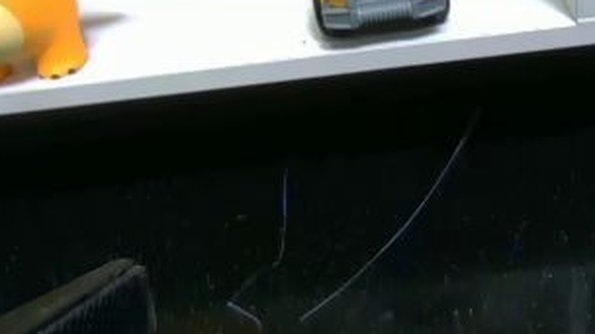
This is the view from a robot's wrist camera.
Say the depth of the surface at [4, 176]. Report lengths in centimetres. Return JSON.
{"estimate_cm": 46.2}
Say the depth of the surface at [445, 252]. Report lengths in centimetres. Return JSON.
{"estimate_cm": 31.4}
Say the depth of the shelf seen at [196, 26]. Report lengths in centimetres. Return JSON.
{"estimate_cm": 34.6}
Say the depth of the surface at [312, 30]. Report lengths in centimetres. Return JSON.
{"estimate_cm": 31.2}
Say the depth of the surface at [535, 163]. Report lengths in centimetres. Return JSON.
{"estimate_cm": 35.2}
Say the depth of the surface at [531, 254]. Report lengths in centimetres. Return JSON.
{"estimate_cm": 30.0}
